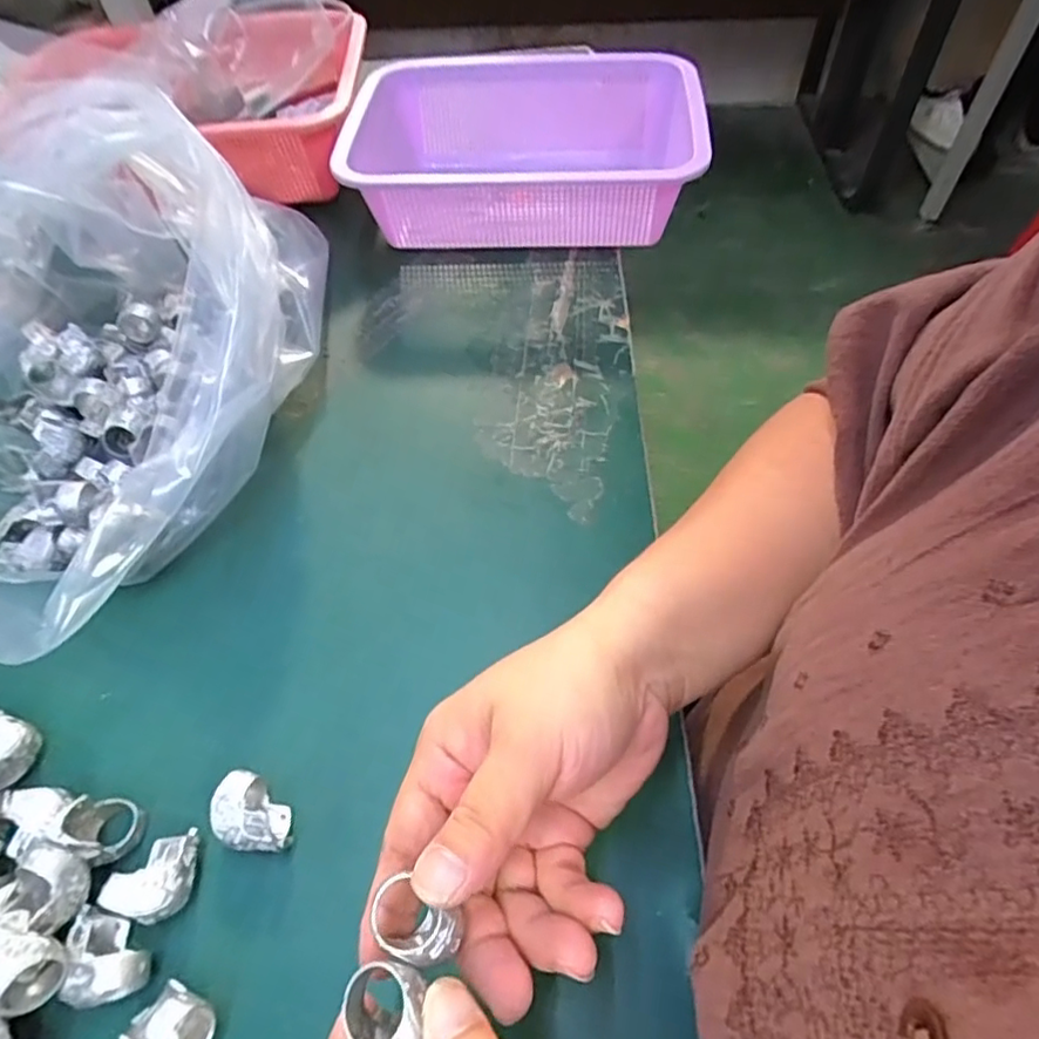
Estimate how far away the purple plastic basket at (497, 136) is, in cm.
51.7
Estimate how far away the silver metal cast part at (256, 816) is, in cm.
28.0
